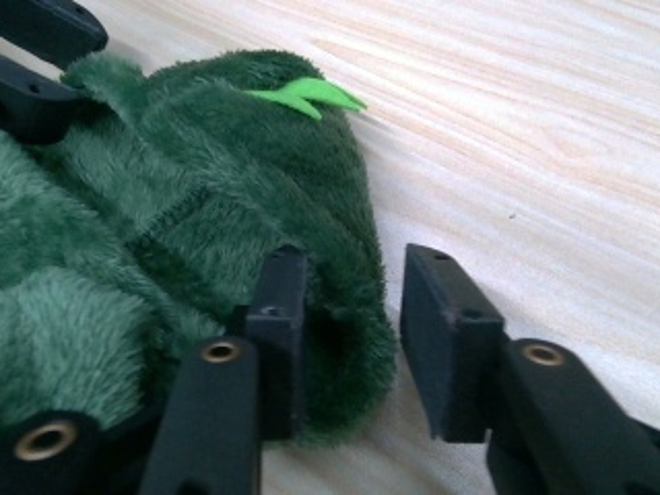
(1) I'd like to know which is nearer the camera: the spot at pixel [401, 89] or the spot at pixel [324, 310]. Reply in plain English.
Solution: In the depth comparison of the spot at pixel [401, 89] and the spot at pixel [324, 310], the closer one is the spot at pixel [324, 310].
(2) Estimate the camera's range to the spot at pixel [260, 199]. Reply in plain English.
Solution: The z-distance from the camera to the spot at pixel [260, 199] is 3.1 inches.
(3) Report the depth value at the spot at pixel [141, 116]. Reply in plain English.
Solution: The spot at pixel [141, 116] has a depth from the camera of 3.4 inches.
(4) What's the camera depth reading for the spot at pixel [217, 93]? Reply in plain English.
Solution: The spot at pixel [217, 93] lies at roughly 3.4 inches from the camera.
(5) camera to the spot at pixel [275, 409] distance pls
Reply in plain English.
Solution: In this image, the depth of the spot at pixel [275, 409] is roughly 2.9 inches.
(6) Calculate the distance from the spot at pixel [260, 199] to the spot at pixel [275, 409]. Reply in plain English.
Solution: Between the spot at pixel [260, 199] and the spot at pixel [275, 409], the distance is 1.4 inches.
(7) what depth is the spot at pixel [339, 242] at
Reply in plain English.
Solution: The camera depth at the spot at pixel [339, 242] is 3.2 inches.
